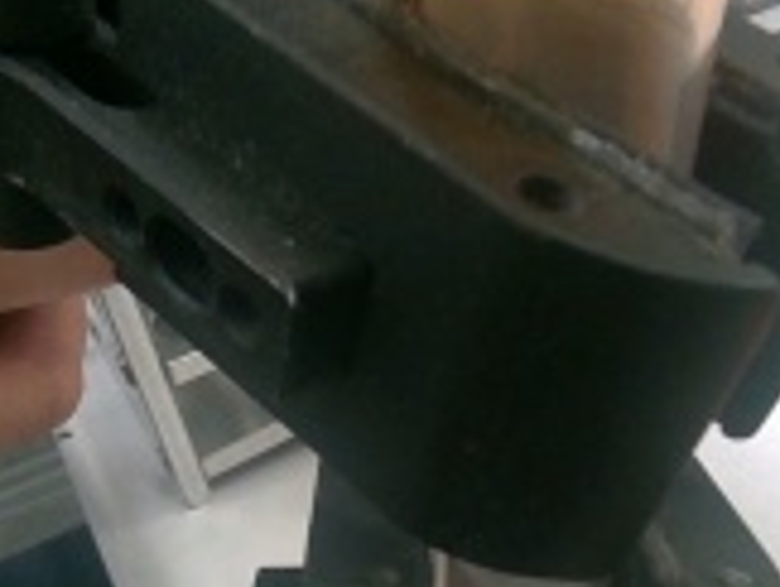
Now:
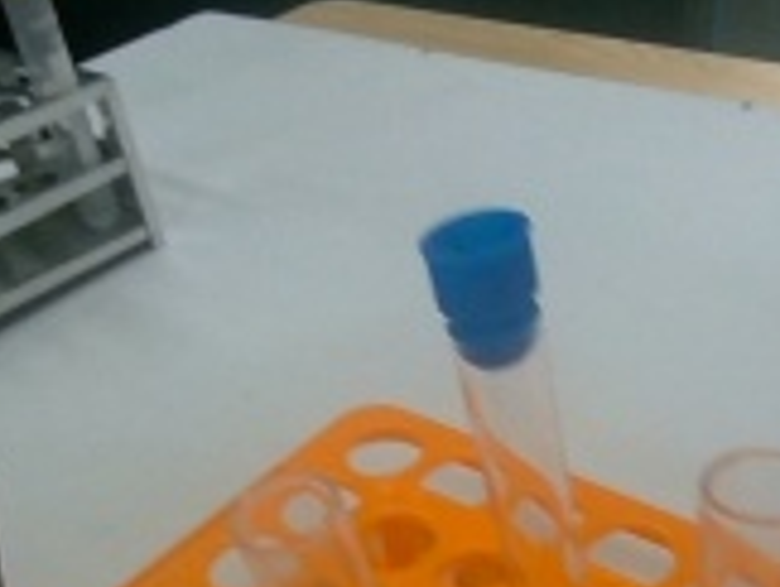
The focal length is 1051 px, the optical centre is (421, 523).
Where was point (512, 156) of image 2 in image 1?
out of view
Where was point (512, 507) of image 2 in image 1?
out of view
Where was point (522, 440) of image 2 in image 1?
out of view
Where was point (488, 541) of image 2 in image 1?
out of view
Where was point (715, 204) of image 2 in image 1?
out of view
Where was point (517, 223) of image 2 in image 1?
out of view
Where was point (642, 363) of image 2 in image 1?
out of view
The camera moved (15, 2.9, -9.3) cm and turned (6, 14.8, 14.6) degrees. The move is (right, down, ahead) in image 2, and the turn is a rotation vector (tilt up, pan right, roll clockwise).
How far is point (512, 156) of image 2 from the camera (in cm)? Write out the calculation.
Match in image 1: out of view, so can't triangulate
Depth ~ 47.7 cm
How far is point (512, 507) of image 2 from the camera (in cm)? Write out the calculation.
Match in image 1: out of view, so can't triangulate
Depth ~ 17.9 cm
